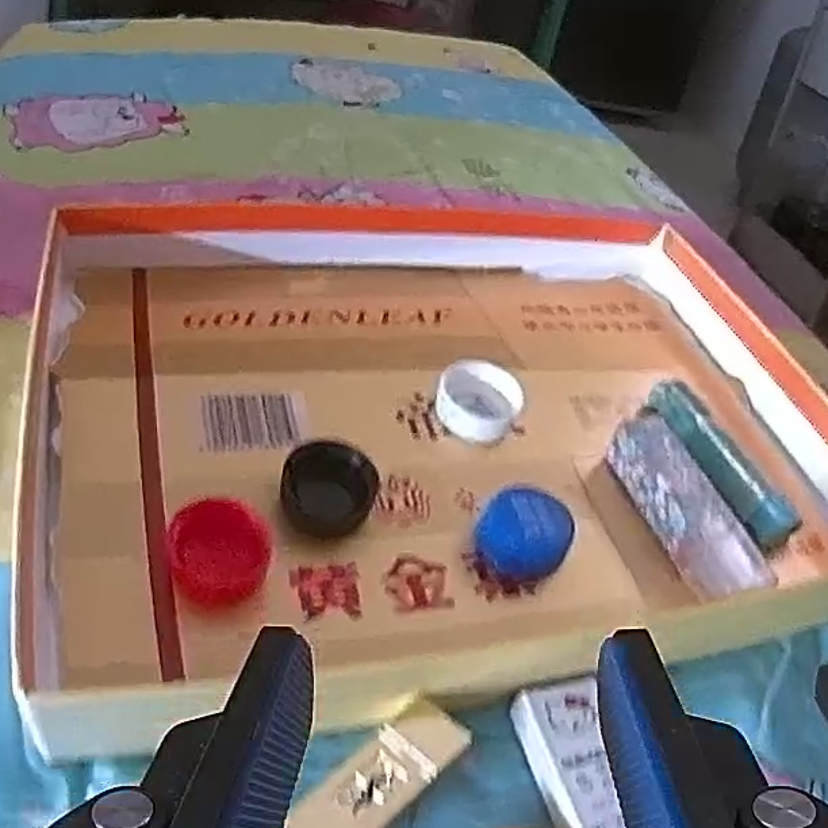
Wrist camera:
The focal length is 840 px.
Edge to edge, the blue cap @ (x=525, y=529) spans 3.0 cm.
